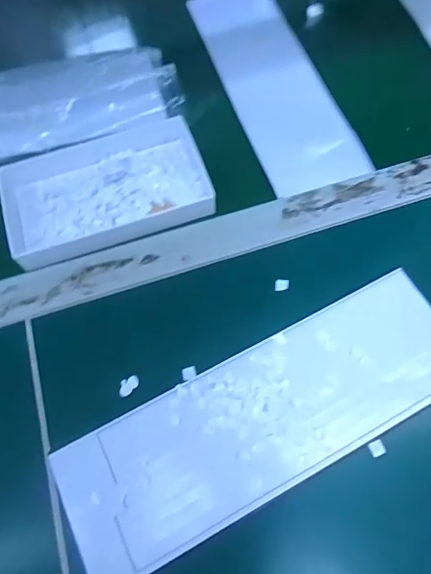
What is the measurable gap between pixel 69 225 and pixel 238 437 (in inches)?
9.16

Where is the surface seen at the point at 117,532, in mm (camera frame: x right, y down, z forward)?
(-65, 161, 271)

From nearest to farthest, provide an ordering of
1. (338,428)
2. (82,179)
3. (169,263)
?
(338,428), (169,263), (82,179)

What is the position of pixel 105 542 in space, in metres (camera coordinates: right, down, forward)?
(-0.072, 0.167, 0.269)

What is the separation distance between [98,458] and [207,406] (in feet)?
0.276

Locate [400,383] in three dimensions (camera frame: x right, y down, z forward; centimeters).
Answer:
(13.5, 7.0, 30.2)

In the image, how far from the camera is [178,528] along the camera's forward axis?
272mm

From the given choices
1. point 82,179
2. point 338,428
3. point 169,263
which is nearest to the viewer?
point 338,428

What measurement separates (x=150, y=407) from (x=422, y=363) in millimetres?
204

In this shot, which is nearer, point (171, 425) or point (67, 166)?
point (171, 425)

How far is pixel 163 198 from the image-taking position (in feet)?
1.234

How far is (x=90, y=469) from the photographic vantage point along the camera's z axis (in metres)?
0.286

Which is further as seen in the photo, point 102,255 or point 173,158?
point 173,158

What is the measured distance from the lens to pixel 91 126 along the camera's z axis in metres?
0.411

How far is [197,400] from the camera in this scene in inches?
11.90

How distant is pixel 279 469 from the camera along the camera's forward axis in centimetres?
28.2

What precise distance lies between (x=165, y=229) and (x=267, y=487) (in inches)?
8.55

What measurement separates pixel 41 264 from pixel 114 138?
14.7cm

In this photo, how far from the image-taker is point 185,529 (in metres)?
0.271

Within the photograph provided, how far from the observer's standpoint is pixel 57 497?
0.280 meters

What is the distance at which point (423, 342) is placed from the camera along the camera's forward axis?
0.314m

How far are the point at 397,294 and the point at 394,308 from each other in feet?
0.041
